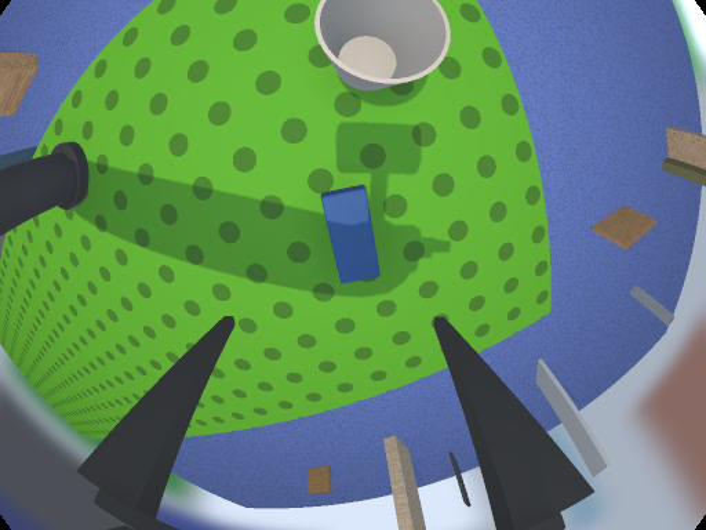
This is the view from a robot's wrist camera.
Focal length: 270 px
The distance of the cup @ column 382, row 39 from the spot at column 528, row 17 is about 1540 mm.
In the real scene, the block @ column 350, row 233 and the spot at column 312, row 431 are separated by 2327 mm, point to point.
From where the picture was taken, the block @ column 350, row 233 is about 246 mm away.
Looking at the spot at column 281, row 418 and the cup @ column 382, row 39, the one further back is the spot at column 281, row 418.
